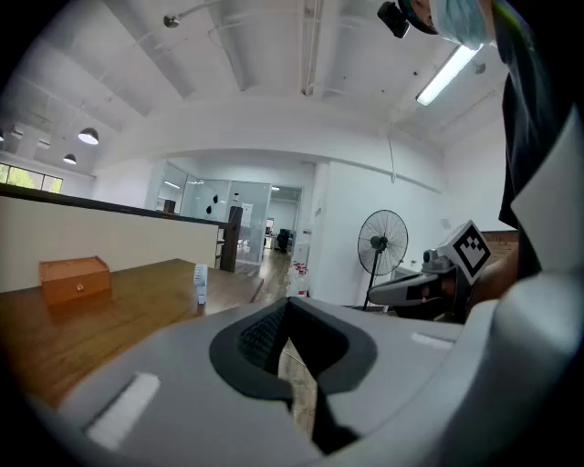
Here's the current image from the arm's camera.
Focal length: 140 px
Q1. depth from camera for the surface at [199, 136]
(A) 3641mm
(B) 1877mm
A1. B

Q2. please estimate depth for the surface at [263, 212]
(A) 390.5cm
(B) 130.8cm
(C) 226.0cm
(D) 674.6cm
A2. A

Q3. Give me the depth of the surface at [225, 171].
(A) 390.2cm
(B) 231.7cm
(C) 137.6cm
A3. A

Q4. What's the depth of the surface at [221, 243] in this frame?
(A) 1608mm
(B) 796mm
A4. A

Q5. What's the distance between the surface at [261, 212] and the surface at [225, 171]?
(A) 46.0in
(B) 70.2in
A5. B

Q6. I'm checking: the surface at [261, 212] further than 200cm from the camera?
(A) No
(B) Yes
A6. B

